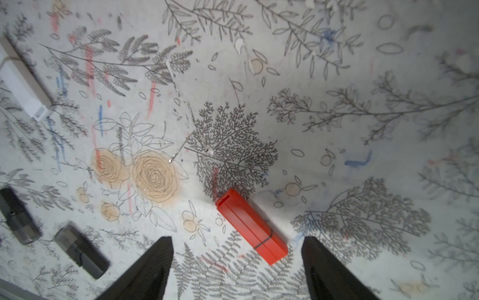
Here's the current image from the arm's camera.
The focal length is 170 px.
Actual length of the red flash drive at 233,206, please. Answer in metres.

roughly 0.056 metres

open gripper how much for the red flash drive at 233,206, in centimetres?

roughly 1.7 centimetres

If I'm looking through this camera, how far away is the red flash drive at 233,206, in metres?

roughly 0.110 metres

